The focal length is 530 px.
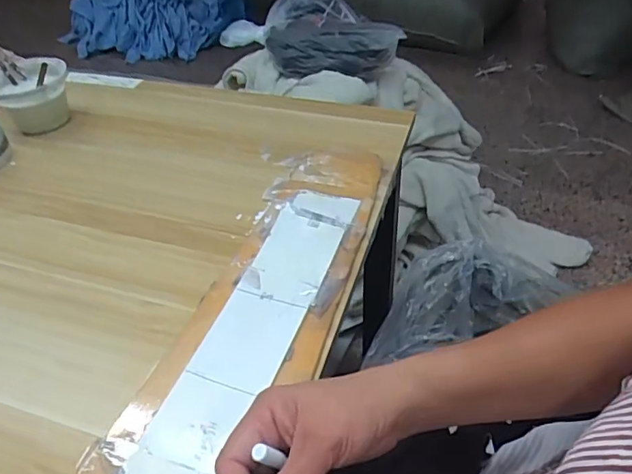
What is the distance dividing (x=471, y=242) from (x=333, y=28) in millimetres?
506

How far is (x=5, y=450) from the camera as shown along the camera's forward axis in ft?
1.376

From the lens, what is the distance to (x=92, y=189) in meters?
0.658

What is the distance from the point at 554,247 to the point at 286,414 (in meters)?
1.356

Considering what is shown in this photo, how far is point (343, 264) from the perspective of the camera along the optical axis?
1.762ft

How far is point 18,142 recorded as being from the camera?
0.739 metres

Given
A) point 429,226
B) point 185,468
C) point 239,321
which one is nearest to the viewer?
point 185,468

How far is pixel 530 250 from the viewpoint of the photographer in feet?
4.808

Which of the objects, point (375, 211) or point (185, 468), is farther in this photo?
point (375, 211)

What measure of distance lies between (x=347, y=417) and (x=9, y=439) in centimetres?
28.9

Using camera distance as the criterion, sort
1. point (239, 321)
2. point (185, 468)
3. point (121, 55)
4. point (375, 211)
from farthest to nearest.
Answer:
point (121, 55)
point (375, 211)
point (239, 321)
point (185, 468)

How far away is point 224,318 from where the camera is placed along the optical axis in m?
0.489

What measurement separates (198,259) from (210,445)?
0.205 m

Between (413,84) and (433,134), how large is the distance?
0.424 feet

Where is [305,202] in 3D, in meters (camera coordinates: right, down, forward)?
(-0.012, -0.039, 0.602)

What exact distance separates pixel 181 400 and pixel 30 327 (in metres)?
0.182

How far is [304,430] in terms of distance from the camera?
1.000 ft

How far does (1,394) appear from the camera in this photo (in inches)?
17.87

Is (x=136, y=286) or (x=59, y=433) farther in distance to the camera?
(x=136, y=286)

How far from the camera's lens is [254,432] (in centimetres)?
31.7

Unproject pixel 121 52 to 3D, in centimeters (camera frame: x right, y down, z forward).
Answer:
(-88.2, -84.0, 238.5)

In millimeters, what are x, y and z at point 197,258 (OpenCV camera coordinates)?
(-123, 23, 556)
